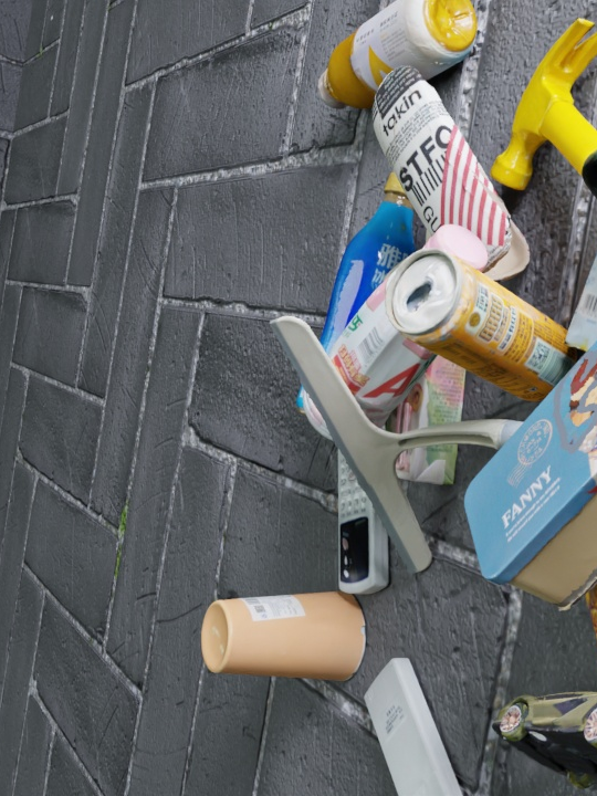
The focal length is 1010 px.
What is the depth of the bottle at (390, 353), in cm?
72.6
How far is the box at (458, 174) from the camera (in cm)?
73.2
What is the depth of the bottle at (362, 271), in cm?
85.9
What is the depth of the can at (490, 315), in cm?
65.3
